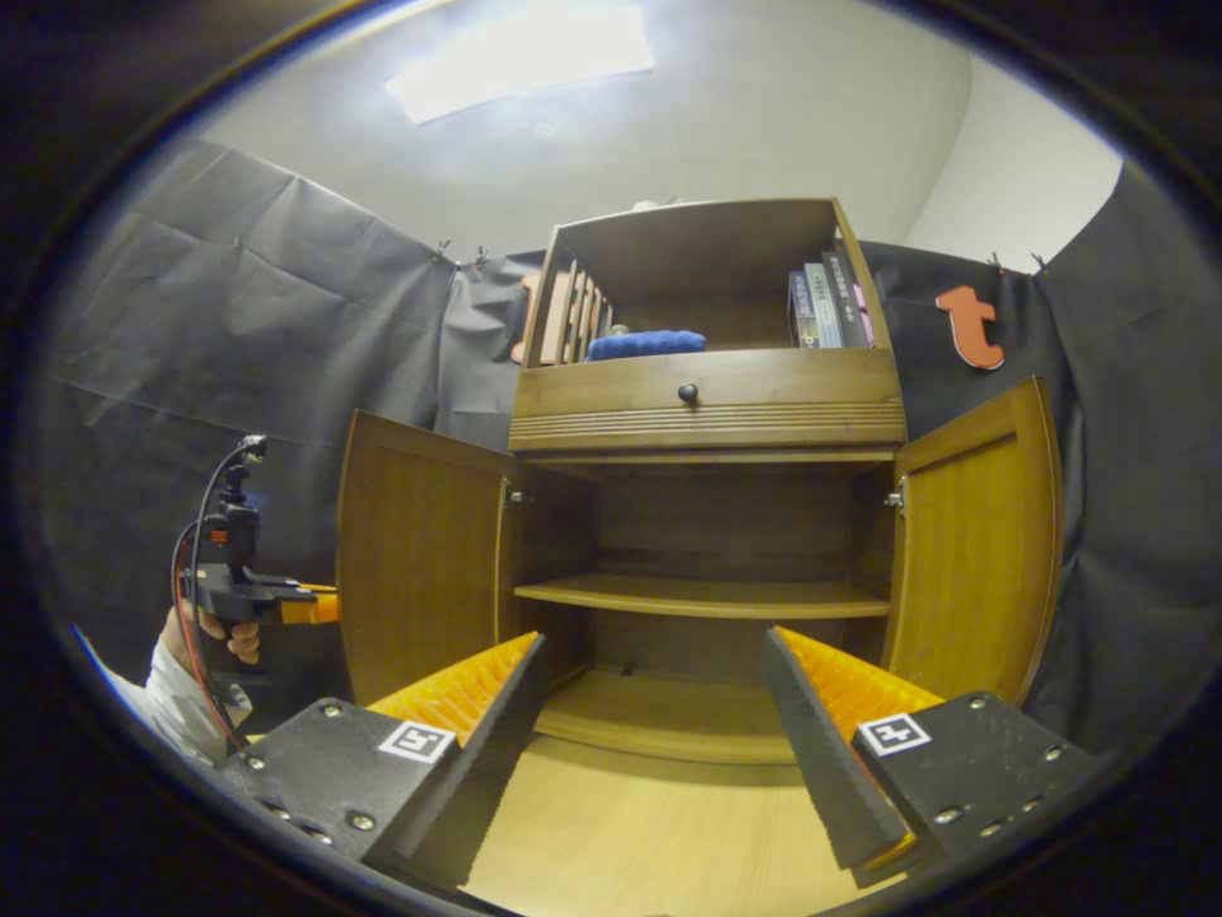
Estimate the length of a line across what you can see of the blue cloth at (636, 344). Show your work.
Real size: about 19.2 cm
Endpoints: (588, 349), (704, 339)
Apparent size = sqrt((704 - 588)^2 + (349 - 339)^2) = 116 px
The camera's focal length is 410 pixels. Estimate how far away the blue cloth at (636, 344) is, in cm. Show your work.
Distance = focal length * real size / apparent size = 410 * 19.2 / 116 = 67.9 cm
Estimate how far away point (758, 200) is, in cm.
69.1
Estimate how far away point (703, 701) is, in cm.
71.7
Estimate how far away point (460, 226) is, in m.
2.10
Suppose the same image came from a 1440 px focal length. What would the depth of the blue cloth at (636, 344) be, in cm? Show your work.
Distance = focal length * real size / apparent size = 1440 * 19.2 / 116 = 238.3 cm
